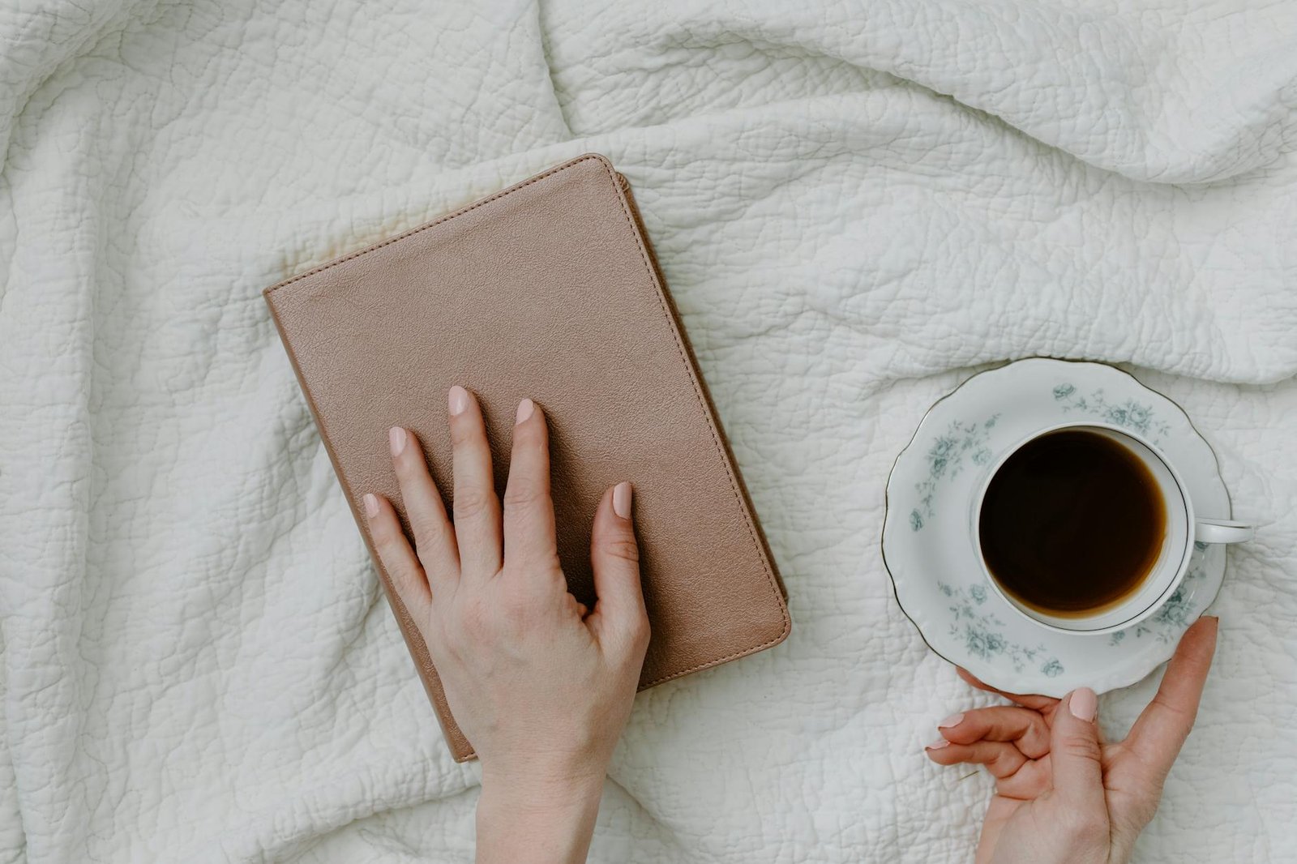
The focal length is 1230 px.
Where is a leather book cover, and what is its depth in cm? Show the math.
Location: (561, 352)
Endpoints: (379, 243), (784, 632)
Span in pixels = √((784 - 379)² + (632 - 243)²) = 562 px
True span ≈ 23.1 cm
Distance from the camera = focal length × true span / span in pixels = 1230 × 23.1 / 562 = 50.6 cm
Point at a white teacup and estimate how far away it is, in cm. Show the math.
Location: (1169, 550)
Endpoints: (982, 563), (1252, 527)
Span in pixels = √((1252 - 982)² + (563 - 527)²) = 272 px
True span ≈ 11.4 cm
Distance from the camera = focal length × true span / span in pixels = 1230 × 11.4 / 272 = 51.6 cm
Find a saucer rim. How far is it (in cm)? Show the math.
Location: (1216, 458)
Endpoints: (886, 484), (1231, 518)
Span in pixels = √((1231 - 886)² + (518 - 484)²) = 347 px
True span ≈ 15.5 cm
Distance from the camera = focal length × true span / span in pixels = 1230 × 15.5 / 347 = 54.9 cm
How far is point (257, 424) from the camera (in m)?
0.553
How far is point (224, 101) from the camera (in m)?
0.550
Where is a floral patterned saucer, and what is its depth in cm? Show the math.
Location: (951, 548)
Endpoints: (1018, 690), (1047, 361)
Span in pixels = √((1047 - 1018)² + (690 - 361)²) = 330 px
True span ≈ 14.6 cm
Distance from the camera = focal length × true span / span in pixels = 1230 × 14.6 / 330 = 54.4 cm
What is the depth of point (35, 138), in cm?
53.2
